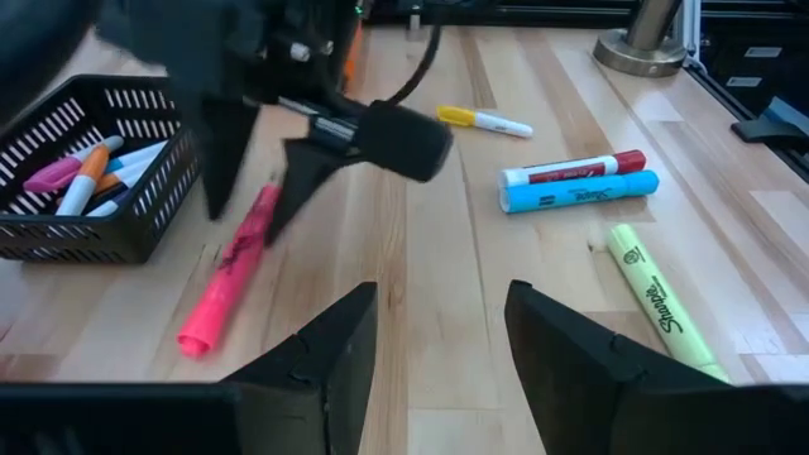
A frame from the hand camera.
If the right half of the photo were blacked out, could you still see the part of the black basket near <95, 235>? yes
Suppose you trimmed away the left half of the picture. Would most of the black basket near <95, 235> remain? no
